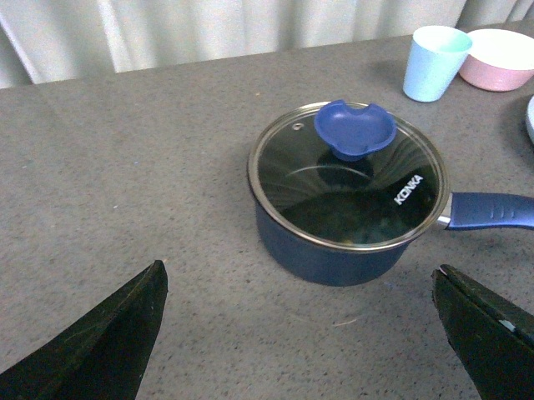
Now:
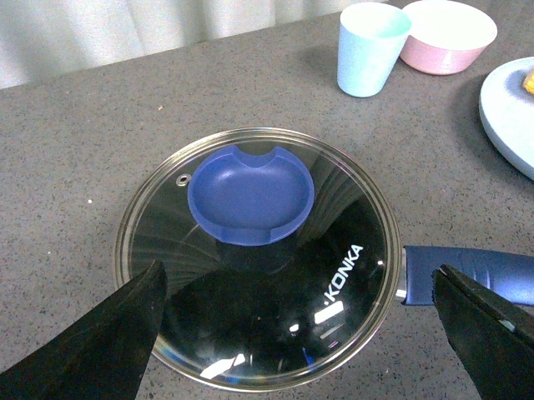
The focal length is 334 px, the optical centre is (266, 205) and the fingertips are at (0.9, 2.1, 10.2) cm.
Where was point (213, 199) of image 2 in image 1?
[329, 128]
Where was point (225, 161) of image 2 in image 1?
[337, 108]
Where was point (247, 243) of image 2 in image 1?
[352, 152]
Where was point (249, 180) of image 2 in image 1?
[353, 121]
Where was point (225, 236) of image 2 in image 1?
[339, 146]
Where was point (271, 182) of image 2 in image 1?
[368, 123]
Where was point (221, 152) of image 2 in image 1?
[334, 103]
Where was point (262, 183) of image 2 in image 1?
[362, 123]
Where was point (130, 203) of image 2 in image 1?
[255, 140]
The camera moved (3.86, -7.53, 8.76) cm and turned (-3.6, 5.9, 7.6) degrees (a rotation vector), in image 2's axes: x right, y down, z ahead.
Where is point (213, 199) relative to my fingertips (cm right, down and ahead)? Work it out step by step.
Same point in image 1: (329, 128)
Lens distortion: small
Corrected for the turn = (329, 128) rotated by (3.6, -5.9, -7.6) degrees = (283, 101)
Shift in y = 101 - 199 = -98 px
Pixels from centre = 101 - 205 = -104 px
Depth = (focal length * move down - pixels from centre * move ahead) / shift = (334 * (-7.53) - (-104) * 8.76) / (-98) = (-2515.02 - (-911.04)) / (-98) = -1603.98 / (-98) = 16.4 cm
Right of the camera = (x - centre x) * depth / focal length = (213 - 266) * 16.4 / 334 = -2.6 cm
Down from the camera = (y - centre y) * depth / focal length = (199 - 205) * 16.4 / 334 = -0.3 cm
From the fingertips = (right, down, depth) - fingertips = (-2.6, -0.3, 16.4) - (0.9, 2.1, 10.2) = (-3.5, -2.4, 6.2) cm
Between the fingers? no
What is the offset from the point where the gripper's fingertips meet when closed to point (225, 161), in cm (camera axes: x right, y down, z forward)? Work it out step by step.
Same point in image 1: (337, 108)
Lens distortion: small
Corrected for the turn = (337, 108) rotated by (3.6, -5.9, -7.6) degrees = (288, 80)
Shift in y = 80 - 161 = -81 px
Pixels from centre = 80 - 205 = -125 px
Depth = (focal length * move down - pixels from centre * move ahead) / shift = (334 * (-7.53) - (-125) * 8.76) / (-81) = (-2515.02 - (-1095)) / (-81) = -1420.02 / (-81) = 17.5 cm
Right of the camera = (x - centre x) * depth / focal length = (225 - 266) * 17.5 / 334 = -2.1 cm
Down from the camera = (y - centre y) * depth / focal length = (161 - 205) * 17.5 / 334 = -2.3 cm
From the fingertips = (right, down, depth) - fingertips = (-2.1, -2.3, 17.5) - (0.9, 2.1, 10.2) = (-3.0, -4.4, 7.3) cm
Between the fingers? no
